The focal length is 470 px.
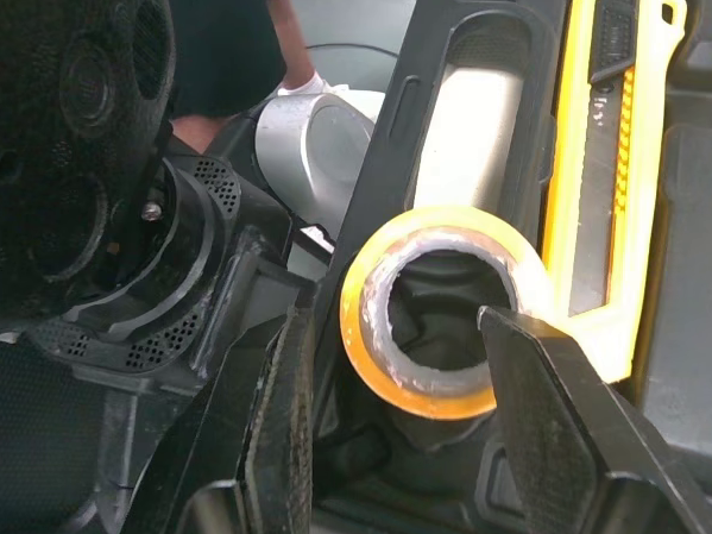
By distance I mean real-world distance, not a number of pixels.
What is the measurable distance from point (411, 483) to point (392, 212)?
0.228 feet

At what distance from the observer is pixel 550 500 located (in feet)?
0.228

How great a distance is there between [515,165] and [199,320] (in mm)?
161

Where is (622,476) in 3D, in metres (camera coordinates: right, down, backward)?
(0.033, 0.026, -0.057)

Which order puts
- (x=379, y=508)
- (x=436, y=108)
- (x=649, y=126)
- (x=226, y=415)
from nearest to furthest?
(x=226, y=415) → (x=379, y=508) → (x=649, y=126) → (x=436, y=108)

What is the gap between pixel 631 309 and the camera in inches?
4.59

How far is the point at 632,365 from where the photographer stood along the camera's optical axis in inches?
4.50

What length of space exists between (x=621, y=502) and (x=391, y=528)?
63mm

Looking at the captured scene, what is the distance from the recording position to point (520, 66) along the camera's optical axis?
0.506ft

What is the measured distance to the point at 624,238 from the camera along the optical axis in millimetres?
122

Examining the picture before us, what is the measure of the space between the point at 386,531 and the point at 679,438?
7.0cm

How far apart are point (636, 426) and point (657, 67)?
0.124 metres

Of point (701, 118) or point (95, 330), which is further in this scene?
point (95, 330)

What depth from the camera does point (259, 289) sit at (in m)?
0.246

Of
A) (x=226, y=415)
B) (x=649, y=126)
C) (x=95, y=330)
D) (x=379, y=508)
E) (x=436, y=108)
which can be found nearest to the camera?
(x=226, y=415)

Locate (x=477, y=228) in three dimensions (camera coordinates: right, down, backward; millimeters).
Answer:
(29, -9, -111)

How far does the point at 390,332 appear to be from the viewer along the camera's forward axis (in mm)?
112

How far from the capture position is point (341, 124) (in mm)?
332

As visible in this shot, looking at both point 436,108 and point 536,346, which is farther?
point 436,108

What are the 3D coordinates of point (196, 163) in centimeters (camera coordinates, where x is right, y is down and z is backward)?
(-8.9, -5.7, -26.1)

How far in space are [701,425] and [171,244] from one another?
19.1 cm

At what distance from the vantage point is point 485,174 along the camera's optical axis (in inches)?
5.82

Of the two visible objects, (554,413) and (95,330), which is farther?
(95,330)
